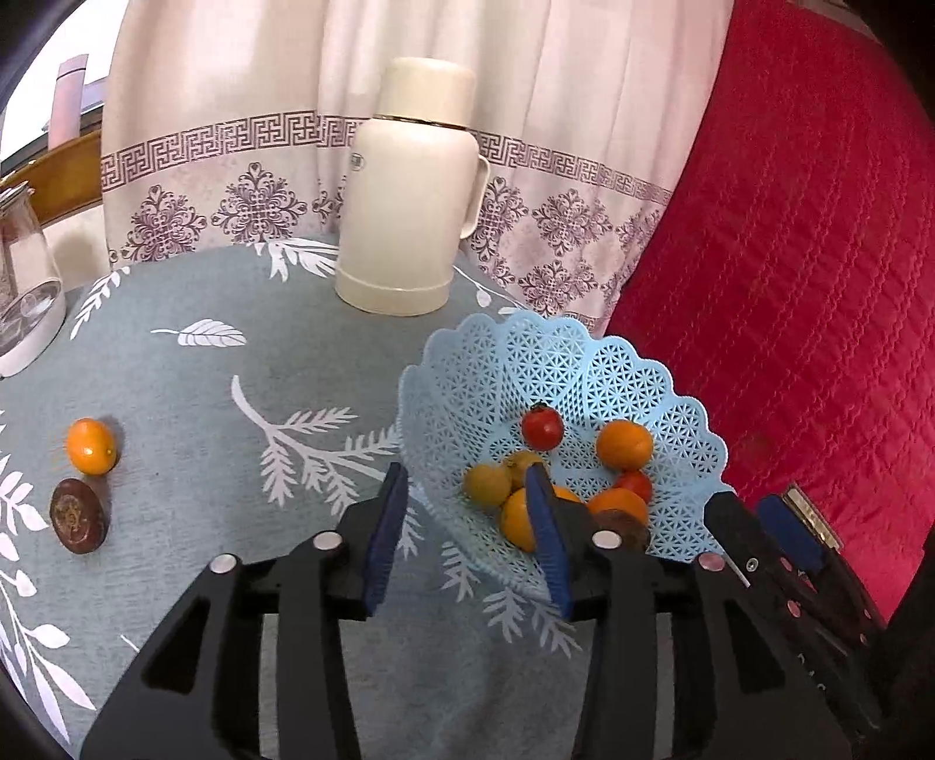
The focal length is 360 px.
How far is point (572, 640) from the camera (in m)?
0.143
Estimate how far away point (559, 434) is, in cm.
22.8
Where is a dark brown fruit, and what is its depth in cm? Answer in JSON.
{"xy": [634, 534], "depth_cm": 14.5}
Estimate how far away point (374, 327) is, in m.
0.314
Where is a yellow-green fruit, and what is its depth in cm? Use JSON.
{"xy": [488, 489], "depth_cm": 18.5}
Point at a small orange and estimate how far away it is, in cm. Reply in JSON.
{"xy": [624, 444], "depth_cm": 21.6}
